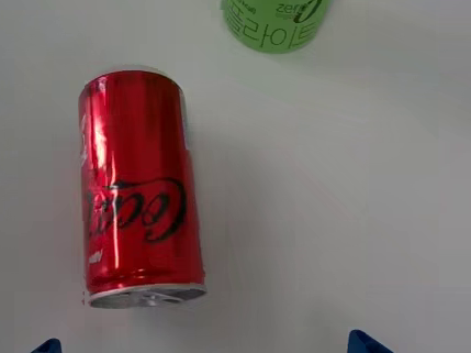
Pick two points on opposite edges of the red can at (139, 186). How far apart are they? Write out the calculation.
Physical size ~ 4.8 cm
Endpoints: (83, 191), (192, 183)
Size in the image = sqrt((192 - 83)**2 + (191 - 183)**2) = 109 px
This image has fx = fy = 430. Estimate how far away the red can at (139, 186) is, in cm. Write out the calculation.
Depth = focal length * physical size / size in the image = 430 * 4.8 / 109 = 18.9 cm
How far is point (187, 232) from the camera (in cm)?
18.2
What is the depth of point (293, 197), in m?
0.239
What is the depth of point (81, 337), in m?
0.209
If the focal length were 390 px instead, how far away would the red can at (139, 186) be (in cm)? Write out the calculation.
Depth = focal length * physical size / size in the image = 390 * 4.8 / 109 = 17.2 cm
